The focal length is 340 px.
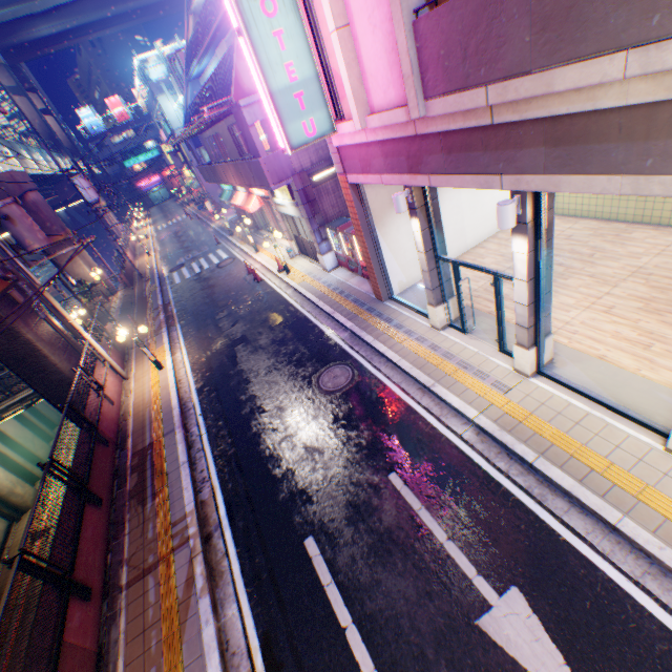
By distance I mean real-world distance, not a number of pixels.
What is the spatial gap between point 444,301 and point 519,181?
14.6ft

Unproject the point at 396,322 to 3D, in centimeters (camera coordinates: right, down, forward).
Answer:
(198, -43, 1102)

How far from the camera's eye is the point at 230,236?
28.3 m

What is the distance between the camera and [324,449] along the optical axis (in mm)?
8266

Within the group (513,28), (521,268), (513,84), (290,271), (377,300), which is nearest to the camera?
(513,28)

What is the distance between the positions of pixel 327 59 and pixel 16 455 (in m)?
26.3

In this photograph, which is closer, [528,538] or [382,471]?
[528,538]

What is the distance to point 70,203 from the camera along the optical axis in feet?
156

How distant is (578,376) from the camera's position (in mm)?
7301

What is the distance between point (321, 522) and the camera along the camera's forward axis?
6.88 m

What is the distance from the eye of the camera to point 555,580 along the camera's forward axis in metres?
5.02

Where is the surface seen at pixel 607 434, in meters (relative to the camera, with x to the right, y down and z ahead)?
(4.99, 1.80, 6.18)

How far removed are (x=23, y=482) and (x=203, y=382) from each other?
16.4 meters

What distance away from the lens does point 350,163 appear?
925 centimetres

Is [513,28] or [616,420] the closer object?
[513,28]

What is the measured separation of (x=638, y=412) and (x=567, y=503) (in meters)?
2.32

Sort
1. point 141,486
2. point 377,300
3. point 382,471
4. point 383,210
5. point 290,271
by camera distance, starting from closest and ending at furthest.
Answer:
point 382,471, point 141,486, point 383,210, point 377,300, point 290,271

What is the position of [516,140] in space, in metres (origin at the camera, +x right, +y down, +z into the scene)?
(2.70, -2.93, 5.03)

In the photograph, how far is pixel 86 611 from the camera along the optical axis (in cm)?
636

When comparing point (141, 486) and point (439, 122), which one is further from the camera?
point (141, 486)

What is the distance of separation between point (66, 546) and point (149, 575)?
185cm

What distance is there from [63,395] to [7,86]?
163ft

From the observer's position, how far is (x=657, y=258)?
931 centimetres
